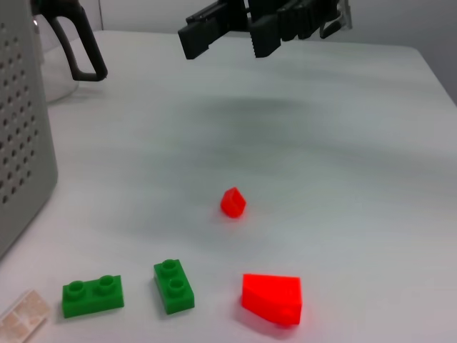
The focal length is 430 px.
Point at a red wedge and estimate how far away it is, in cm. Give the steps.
Position in the image: (271, 299)
Edges: (240, 298), (302, 302)
Size in the image = √((302 − 240)² + (302 − 298)²) = 62 px
Actual size ≈ 3.4 cm
Depth = focal length × actual size / size in the image = 430 × 3.4 / 62 = 23.6 cm
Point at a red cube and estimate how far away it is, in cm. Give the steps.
Position in the image: (233, 202)
Edges: (224, 194), (243, 213)
Size in the image = √((243 − 224)² + (213 − 194)²) = 27 px
Actual size ≈ 1.9 cm
Depth = focal length × actual size / size in the image = 430 × 1.9 / 27 = 30.3 cm
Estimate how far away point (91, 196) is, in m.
0.34
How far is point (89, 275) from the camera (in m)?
0.26
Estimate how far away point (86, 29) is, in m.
0.48
